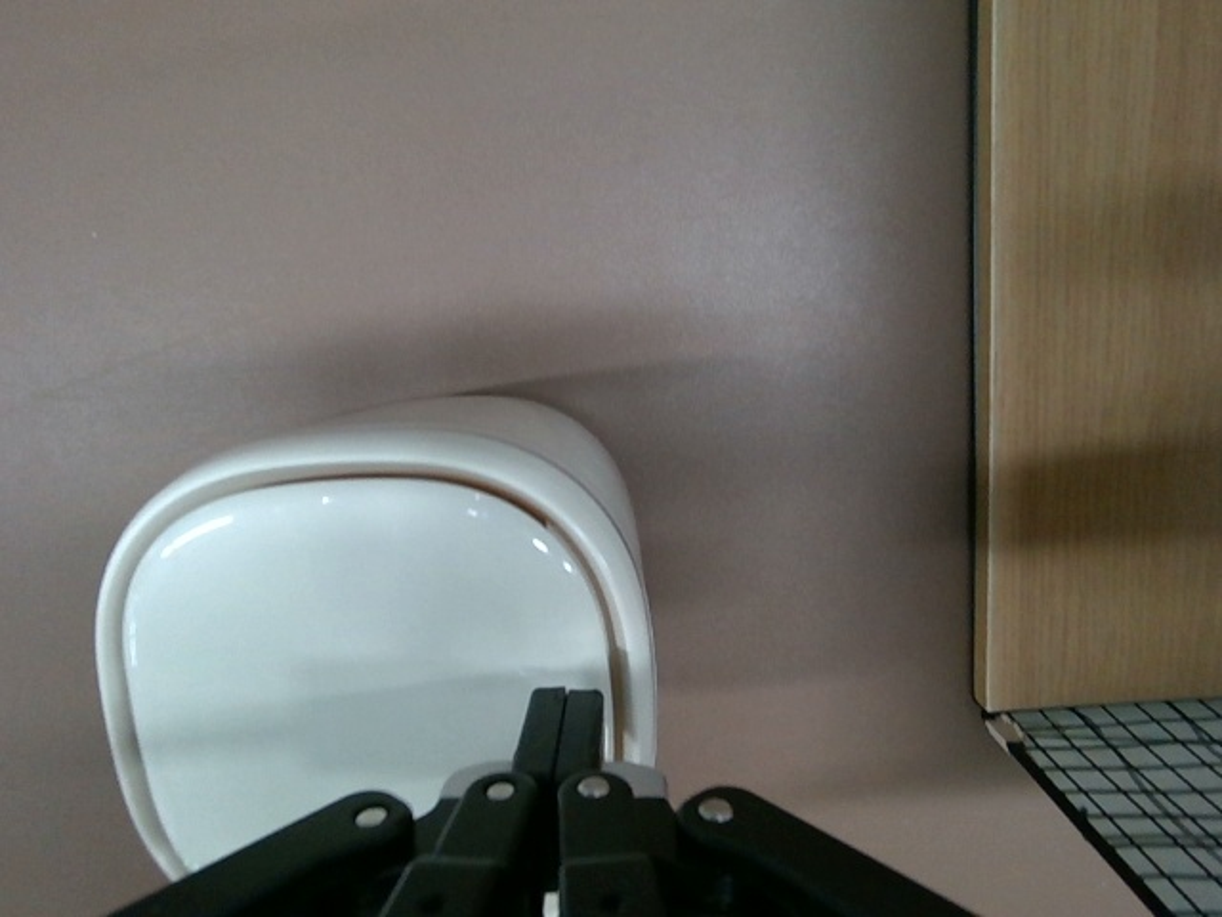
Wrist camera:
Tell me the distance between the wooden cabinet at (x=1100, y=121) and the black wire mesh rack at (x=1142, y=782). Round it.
0.23 m.
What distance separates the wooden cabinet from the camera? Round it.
0.26 m.
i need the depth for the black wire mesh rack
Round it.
0.26 m.
